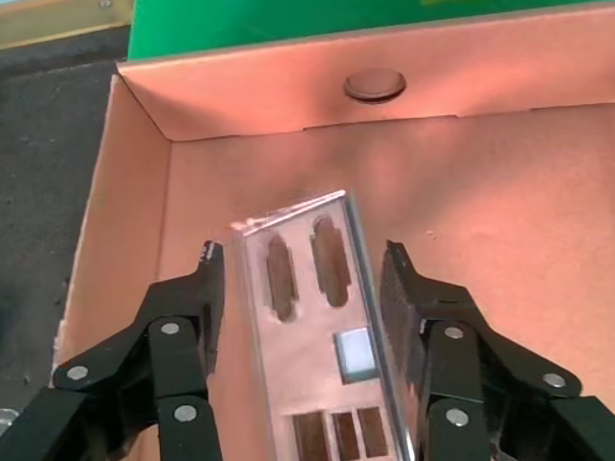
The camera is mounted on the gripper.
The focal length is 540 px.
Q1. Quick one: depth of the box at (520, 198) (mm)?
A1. 235 millimeters.

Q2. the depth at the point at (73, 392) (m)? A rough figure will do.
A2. 0.10 meters.

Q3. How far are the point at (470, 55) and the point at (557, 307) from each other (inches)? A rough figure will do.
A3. 4 inches.

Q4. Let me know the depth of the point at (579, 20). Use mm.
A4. 200 millimeters.

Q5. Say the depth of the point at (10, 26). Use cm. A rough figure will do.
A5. 35 centimeters.

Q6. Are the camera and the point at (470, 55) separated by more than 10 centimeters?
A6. Yes.

